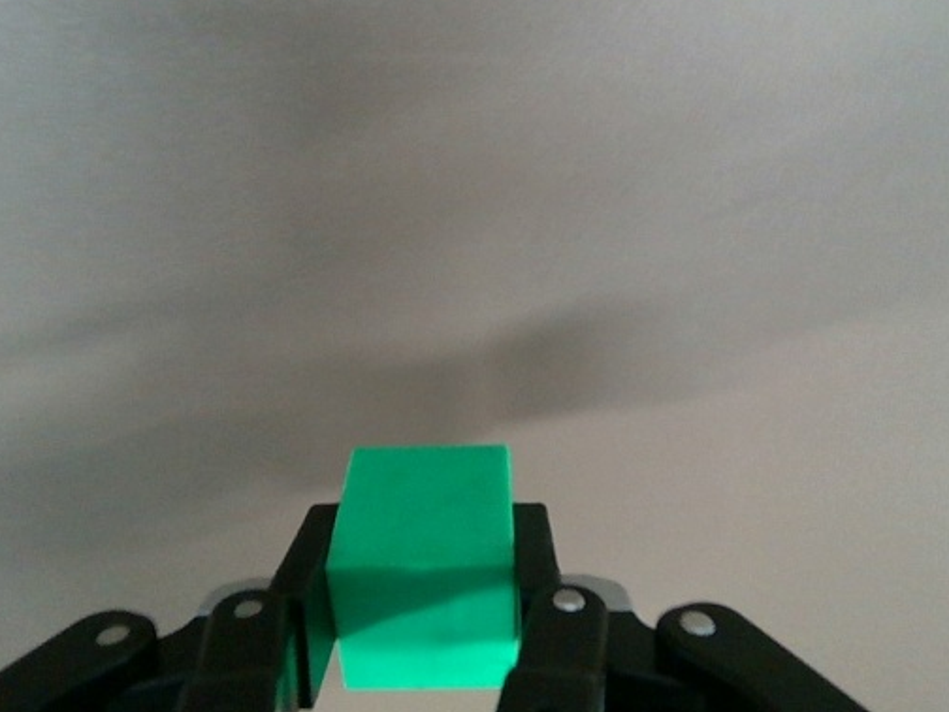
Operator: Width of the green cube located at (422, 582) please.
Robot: Looks like 1.3 inches.
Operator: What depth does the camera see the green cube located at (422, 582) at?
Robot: 5.2 inches, roughly.
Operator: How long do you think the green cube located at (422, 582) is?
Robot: 1.8 inches, roughly.
